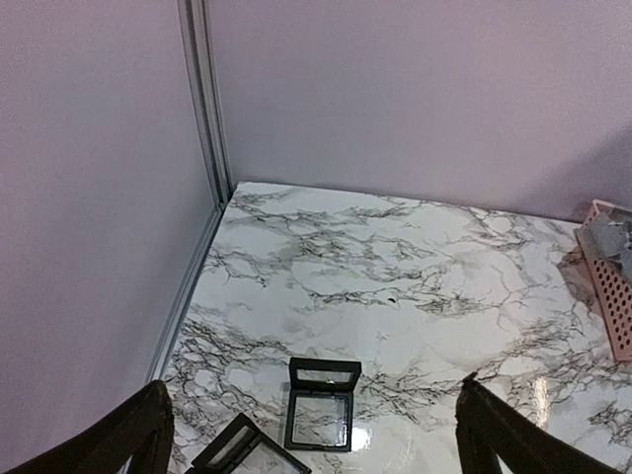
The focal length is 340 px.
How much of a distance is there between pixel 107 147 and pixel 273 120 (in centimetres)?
27.2

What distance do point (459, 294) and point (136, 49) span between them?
508 millimetres

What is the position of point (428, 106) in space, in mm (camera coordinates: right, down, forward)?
(165, -181, 443)

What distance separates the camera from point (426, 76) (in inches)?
16.12

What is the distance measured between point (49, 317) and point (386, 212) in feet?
1.587

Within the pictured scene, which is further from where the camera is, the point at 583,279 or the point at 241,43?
the point at 583,279

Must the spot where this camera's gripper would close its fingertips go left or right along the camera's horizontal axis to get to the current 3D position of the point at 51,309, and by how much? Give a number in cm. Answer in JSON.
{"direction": "left", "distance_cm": 22.1}

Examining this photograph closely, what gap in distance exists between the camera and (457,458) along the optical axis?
293 mm

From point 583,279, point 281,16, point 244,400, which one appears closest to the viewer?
point 244,400

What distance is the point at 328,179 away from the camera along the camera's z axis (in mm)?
570

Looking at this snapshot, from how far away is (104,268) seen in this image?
296mm

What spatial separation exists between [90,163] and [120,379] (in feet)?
0.808

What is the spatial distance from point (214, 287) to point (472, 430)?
0.403 meters

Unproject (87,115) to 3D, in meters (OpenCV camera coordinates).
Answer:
(-0.200, -0.103, 0.241)

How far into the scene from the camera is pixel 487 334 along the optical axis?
0.397m

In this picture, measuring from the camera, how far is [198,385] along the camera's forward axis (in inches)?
13.75

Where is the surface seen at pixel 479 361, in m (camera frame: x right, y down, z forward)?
(0.212, 0.166, 0.372)

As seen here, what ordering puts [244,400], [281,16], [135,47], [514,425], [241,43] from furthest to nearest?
1. [241,43]
2. [281,16]
3. [244,400]
4. [135,47]
5. [514,425]

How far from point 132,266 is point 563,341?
0.589m

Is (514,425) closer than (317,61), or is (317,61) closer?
(514,425)

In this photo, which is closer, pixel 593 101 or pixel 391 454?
pixel 391 454

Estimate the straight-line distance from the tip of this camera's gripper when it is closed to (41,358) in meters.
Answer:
0.257

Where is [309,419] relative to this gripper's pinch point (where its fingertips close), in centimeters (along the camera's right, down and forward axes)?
(-0.4, 15.1, 23.6)

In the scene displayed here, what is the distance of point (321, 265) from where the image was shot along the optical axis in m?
0.471

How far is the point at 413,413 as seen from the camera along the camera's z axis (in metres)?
0.333

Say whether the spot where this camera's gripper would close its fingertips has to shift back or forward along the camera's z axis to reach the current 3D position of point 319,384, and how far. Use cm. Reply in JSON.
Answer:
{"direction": "forward", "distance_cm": 25.0}

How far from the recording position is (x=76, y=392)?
245 mm
